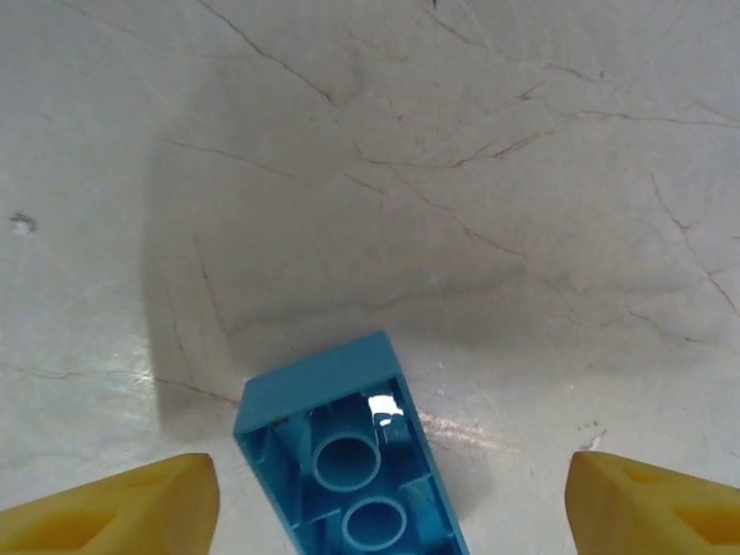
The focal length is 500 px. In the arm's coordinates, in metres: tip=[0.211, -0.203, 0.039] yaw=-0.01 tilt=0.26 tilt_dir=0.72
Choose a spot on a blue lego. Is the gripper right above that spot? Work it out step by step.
Blue lego: at (327, 429)
Spot straight below the gripper: (387, 471)
Error right in the image ≈ -0.011 m
Error up in the image ≈ 0.010 m
Image right, in the arm's axes = (cos(yaw), sin(yaw)) = (cos(-0.01), sin(-0.01)) = (1.000, -0.010)
Image up, in the arm's axes = (-sin(yaw), cos(yaw)) = (0.010, 1.000)
Move = error right * image right + error up * image up = -0.011 * (1.000, -0.010) + 0.010 * (0.010, 1.000) = (-0.011, 0.010) m
Target = tip + move = (0.211, -0.203) + (-0.011, 0.010) = (0.200, -0.193) m
Distance to move = sqrt((-0.011)^2 + 0.010^2) = 0.015 m
Lined up (within 0.02 m)? 0.015 < 0.02, so yes
